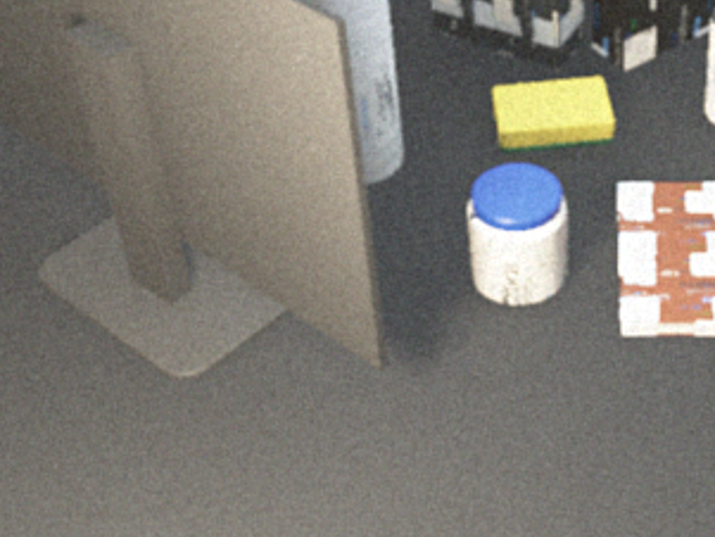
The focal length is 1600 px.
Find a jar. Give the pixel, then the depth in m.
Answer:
[516, 234], 1.376 m

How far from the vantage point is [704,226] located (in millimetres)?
1467

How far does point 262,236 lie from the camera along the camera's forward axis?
1318 mm

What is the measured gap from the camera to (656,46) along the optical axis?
1.678m

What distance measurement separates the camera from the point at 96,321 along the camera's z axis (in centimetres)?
146.3

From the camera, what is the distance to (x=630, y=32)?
1.642 m

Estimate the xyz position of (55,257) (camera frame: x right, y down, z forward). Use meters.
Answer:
(-0.274, -0.010, 1.526)

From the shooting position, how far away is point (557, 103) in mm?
1595

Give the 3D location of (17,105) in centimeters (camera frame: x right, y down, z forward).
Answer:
(-31.0, -15.1, 153.5)

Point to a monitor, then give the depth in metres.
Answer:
(165, 98), 1.309 metres

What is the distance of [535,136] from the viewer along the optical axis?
1577 millimetres

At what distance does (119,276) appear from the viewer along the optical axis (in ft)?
4.918
